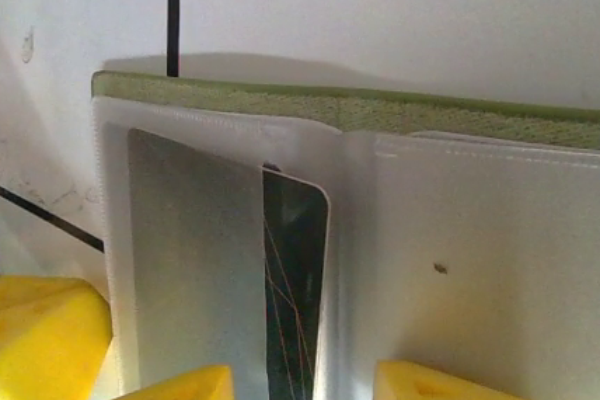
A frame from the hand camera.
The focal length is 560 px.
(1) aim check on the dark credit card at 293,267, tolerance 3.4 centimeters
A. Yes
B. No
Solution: A. Yes
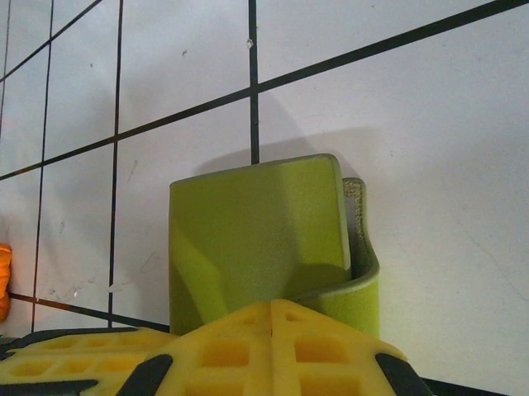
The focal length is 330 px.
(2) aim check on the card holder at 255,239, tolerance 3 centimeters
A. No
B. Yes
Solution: B. Yes
